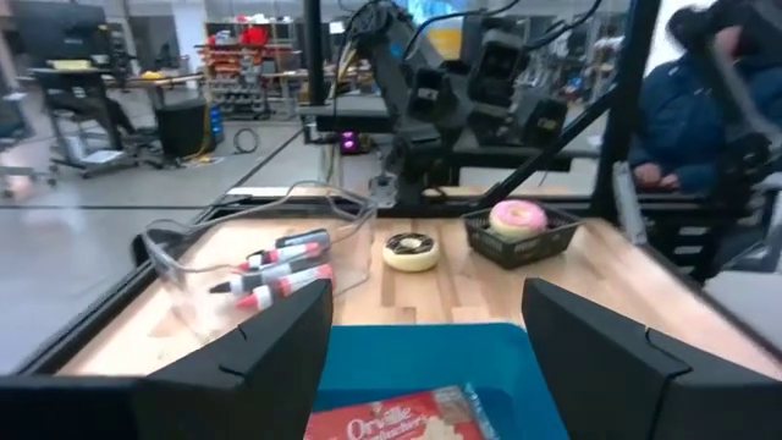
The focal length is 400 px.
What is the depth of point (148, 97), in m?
4.146
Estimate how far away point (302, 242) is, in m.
0.571
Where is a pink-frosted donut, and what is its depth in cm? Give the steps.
Location: (517, 219)
Opposite edges: (490, 225), (544, 211)
Apparent size = √((544 - 490)² + (225 - 211)²) = 56 px
Real size ≈ 8.8 cm
Depth = focal length × real size / apparent size = 400 × 8.8 / 56 = 62.9 cm
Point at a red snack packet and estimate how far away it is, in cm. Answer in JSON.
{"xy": [397, 419], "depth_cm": 31.5}
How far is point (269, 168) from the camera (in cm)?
405.8
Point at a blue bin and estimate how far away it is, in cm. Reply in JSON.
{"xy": [420, 348], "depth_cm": 35.4}
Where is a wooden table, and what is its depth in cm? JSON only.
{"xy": [587, 264], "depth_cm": 58.2}
